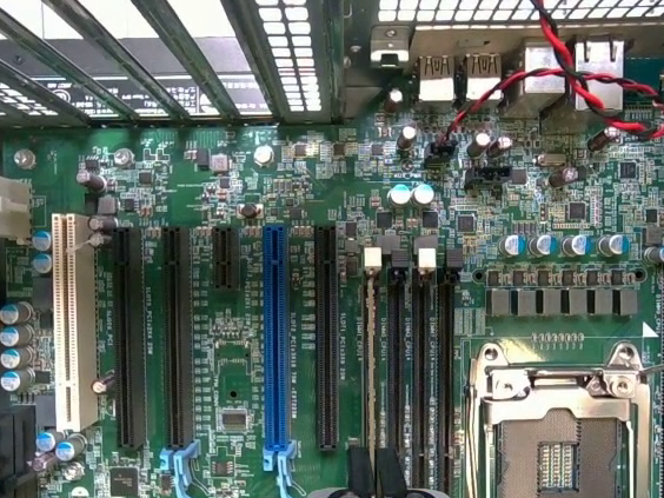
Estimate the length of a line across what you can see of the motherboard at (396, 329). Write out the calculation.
Physical size: about 26.8 cm
Endpoints: (17, 336), (663, 325)
Apparent size = sqrt((663 - 17)^2 + (336 - 325)^2) = 646 px
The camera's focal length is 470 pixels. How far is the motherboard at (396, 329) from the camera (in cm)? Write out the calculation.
Depth = focal length * physical size / apparent size = 470 * 26.8 / 646 = 19.5 cm
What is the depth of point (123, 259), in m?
0.188
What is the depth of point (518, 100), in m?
0.172
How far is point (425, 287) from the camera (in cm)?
19.1
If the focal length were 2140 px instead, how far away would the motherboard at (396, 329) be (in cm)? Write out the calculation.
Depth = focal length * physical size / apparent size = 2140 * 26.8 / 646 = 88.8 cm
